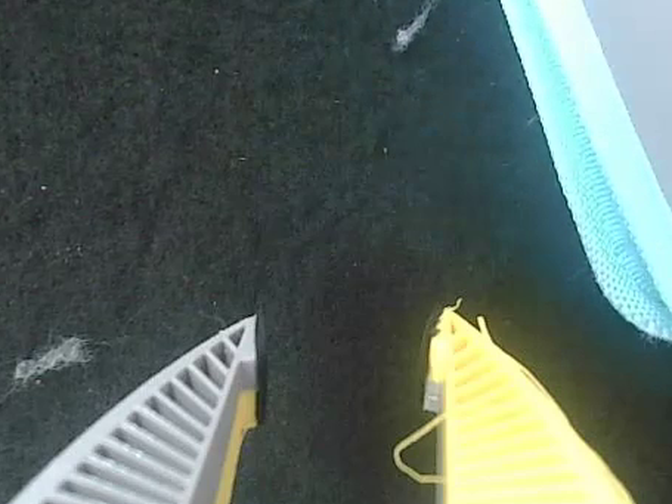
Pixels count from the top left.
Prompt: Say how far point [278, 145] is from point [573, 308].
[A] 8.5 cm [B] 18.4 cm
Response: [A] 8.5 cm

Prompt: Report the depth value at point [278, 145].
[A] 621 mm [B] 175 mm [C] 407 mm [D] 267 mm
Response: [B] 175 mm

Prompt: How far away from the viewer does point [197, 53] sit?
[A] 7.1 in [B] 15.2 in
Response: [A] 7.1 in

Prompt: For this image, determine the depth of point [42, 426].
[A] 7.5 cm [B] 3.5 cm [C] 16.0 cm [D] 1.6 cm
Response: [C] 16.0 cm

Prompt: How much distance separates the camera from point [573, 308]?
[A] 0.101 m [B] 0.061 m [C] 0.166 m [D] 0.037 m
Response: [C] 0.166 m

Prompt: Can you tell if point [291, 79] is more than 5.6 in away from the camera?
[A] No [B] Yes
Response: [B] Yes

